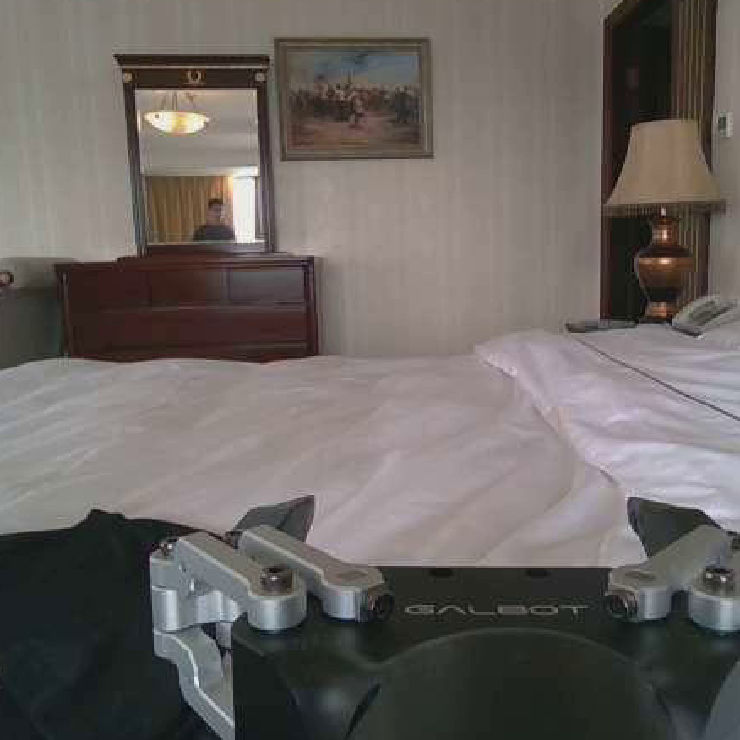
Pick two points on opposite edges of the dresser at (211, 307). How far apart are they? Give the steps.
Physical size ≈ 115.3 cm
Endpoints: (61, 307), (315, 307)
Apparent size = 315 - 61 = 254 px
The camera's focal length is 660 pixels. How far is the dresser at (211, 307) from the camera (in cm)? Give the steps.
Depth = focal length · physical size / apparent size = 660 · 115.3 / 254 = 299.6 cm
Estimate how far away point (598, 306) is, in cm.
379.0
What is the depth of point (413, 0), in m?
3.435
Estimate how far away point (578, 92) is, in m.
3.605
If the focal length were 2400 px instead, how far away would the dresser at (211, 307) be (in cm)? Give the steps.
Depth = focal length · physical size / apparent size = 2400 · 115.3 / 254 = 1089.4 cm
